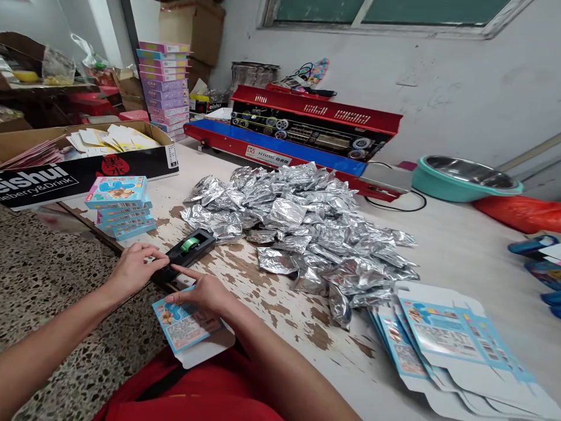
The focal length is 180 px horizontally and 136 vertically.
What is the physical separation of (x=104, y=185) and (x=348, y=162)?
0.843m

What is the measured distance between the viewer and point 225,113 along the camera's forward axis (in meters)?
1.088

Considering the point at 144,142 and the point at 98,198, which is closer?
the point at 98,198

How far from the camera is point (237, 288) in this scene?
0.402 m

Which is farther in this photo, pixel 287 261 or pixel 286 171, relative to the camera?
pixel 286 171

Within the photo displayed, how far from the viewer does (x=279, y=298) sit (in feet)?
1.390

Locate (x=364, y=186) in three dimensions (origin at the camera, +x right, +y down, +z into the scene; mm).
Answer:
(250, -104, 717)

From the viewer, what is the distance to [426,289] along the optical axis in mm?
512

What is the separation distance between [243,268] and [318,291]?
0.175m

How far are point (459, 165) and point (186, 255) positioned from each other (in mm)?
1251

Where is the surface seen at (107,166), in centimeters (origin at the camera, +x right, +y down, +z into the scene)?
(-49.4, -17.2, 39.8)

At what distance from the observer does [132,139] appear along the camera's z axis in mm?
508

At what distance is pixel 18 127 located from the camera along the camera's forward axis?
72.6 cm

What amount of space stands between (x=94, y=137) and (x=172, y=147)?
267 mm

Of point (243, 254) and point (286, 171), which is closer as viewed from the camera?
point (243, 254)

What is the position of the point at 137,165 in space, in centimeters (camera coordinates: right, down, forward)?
(-69.0, -29.9, 72.5)

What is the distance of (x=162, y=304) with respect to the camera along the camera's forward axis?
29.0cm

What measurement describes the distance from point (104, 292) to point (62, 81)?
2.330 m

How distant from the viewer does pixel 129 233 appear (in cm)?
37.8

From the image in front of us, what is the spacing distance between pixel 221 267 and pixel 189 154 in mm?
692

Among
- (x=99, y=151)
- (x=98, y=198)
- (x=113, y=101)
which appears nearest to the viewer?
(x=98, y=198)

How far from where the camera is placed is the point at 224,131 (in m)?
0.876

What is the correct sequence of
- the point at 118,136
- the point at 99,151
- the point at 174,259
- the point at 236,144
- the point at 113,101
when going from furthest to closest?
the point at 113,101
the point at 236,144
the point at 118,136
the point at 99,151
the point at 174,259
